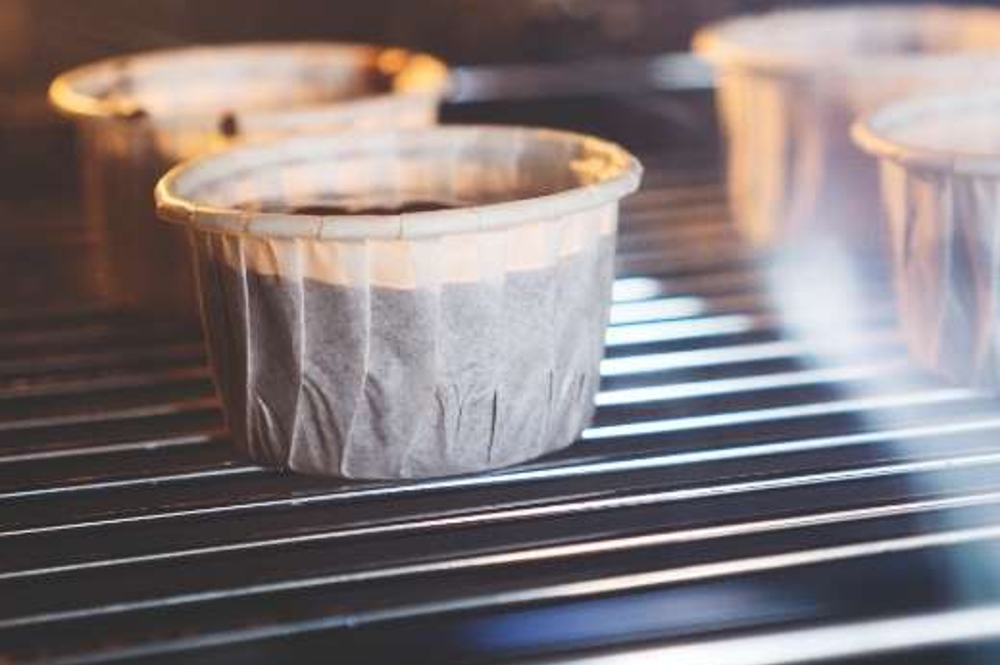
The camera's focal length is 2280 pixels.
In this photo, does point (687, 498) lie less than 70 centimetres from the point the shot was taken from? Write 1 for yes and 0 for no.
1
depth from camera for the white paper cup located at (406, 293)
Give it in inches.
12.5 inches
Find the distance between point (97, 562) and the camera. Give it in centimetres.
30.8 centimetres
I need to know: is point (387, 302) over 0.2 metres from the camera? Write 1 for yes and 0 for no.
1
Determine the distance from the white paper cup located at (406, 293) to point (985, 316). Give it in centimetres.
9.4 centimetres
